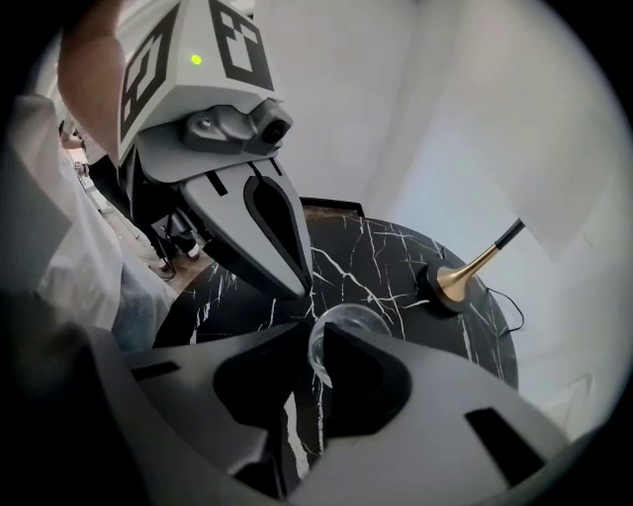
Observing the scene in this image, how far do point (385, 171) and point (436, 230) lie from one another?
70.7cm

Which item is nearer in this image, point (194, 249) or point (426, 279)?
point (426, 279)

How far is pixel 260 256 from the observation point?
0.317ft

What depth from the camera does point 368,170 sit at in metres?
1.229

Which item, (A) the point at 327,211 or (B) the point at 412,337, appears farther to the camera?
(A) the point at 327,211

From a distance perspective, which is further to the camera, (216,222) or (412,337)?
(412,337)

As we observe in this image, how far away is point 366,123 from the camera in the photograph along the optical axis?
895mm

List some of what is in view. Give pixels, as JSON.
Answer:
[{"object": "cup", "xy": [346, 321]}]

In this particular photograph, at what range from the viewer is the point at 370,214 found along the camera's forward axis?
1.328m

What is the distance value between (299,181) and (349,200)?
56.1 cm

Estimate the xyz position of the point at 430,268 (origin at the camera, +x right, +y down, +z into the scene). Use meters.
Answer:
(0.244, 0.035, 0.277)

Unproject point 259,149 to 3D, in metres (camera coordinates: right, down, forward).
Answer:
(-0.045, -0.081, 0.100)

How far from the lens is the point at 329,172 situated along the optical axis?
1.286 m

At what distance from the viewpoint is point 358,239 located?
335 mm

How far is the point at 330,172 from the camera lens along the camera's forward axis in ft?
4.217

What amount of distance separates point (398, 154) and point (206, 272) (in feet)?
3.896

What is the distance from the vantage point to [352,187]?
1.401 meters

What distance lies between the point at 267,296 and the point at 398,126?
4.183 feet
